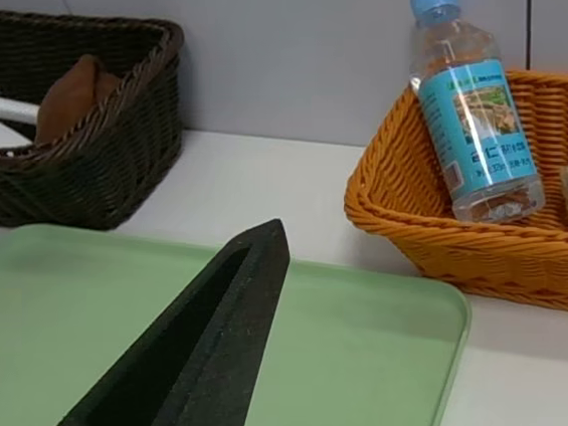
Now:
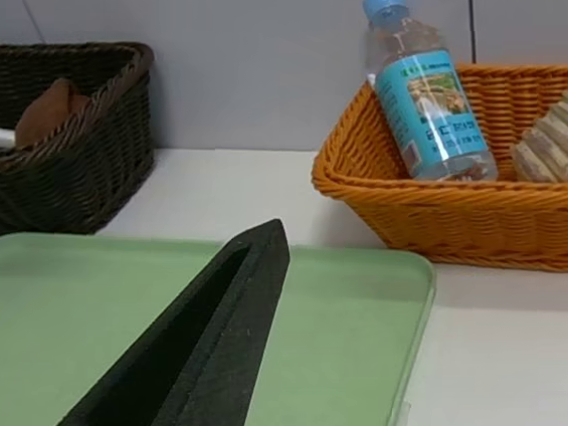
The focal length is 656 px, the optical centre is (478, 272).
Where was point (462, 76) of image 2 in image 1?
[514, 86]
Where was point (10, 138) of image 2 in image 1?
[34, 116]
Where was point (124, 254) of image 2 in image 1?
[143, 255]
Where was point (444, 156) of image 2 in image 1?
[489, 181]
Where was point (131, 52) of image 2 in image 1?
[160, 32]
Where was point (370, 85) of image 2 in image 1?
[413, 90]
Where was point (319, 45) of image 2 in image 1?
[360, 37]
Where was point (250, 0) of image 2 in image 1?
out of view
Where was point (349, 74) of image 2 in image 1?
[391, 70]
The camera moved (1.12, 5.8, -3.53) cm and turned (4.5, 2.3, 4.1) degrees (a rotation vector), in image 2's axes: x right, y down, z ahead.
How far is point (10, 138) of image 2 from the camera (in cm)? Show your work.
In image 1: (34, 116)
Lens distortion: too large to triangulate
Depth by eye ~ 60.0 cm
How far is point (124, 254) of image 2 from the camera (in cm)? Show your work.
In image 1: (143, 255)
Lens distortion: small
With the camera's turn undone = (143, 255) rotated by (-4.5, -2.3, -4.1) degrees = (110, 332)
Disparity in y = 332 - 254 = 78 px
Pixels from centre = 332 - 272 = 60 px
Depth = (focal length * move down - pixels from centre * move ahead) / disparity = (656 * 5.8 - 60 * (-3.53)) / 78 = (3804.8 - (-211.8)) / 78 = 4016.6 / 78 = 51.5 cm
